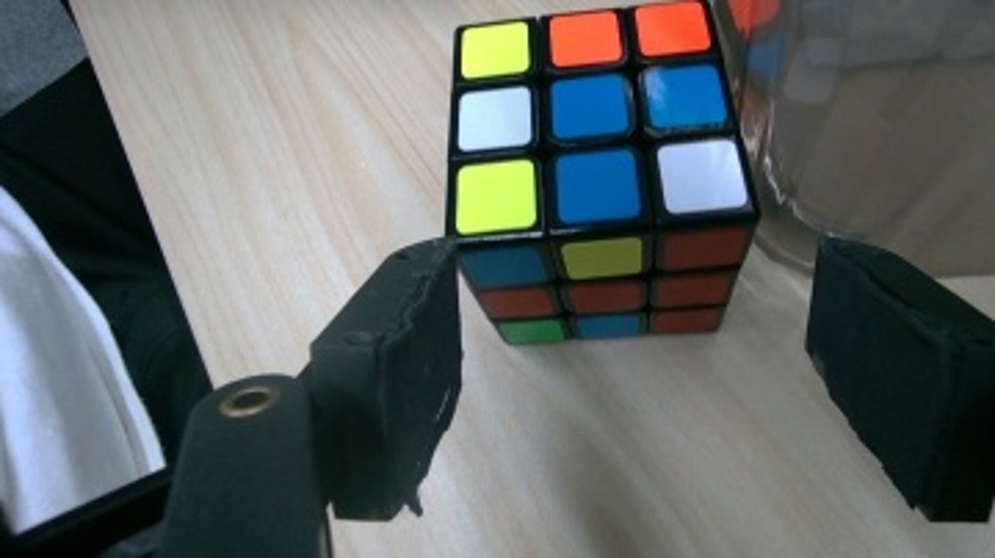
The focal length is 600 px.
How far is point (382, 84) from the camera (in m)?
0.203
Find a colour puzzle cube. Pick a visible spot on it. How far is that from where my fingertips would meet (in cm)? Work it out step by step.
Where the fingertips would meet: at (629, 272), depth ≈ 11.2 cm
Colour puzzle cube: at (601, 216), depth ≈ 10.6 cm
Forward = object depth − fingertip depth = 10.6 − 11.2 = -0.6 cm
Right of the fingertips ≈ -0.5 cm
Down from the fingertips ≈ -1.0 cm
Total distance = √(forward² + right² + down²) = √((-0.6)² + (-0.5)² + (-1.0)²) = 1.3 cm
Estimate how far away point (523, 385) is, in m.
0.150
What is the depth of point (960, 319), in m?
0.071
